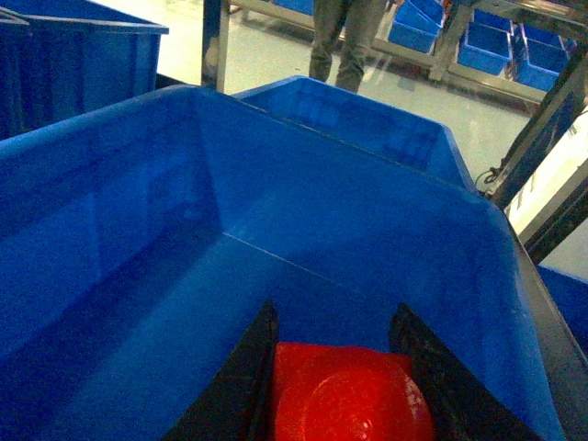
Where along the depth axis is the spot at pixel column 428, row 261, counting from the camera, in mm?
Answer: approx. 375 millimetres
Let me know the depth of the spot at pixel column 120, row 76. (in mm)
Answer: approx. 728 millimetres
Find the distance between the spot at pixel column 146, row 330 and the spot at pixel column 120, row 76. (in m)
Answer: approx. 0.602 metres
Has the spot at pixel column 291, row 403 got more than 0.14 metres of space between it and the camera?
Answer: no
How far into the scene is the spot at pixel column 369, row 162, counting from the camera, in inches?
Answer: approx. 13.7 inches
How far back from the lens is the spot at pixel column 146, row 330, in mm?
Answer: approx. 329 millimetres
